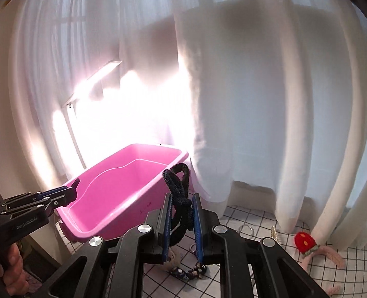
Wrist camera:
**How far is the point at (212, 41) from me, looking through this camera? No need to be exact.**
About 27 cm

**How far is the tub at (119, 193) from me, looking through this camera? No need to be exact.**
About 51 cm

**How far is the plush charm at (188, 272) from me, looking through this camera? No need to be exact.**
About 27 cm

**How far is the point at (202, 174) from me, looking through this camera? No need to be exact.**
About 38 cm

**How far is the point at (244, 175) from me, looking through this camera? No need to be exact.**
About 42 cm

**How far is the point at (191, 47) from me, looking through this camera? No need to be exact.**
About 27 cm

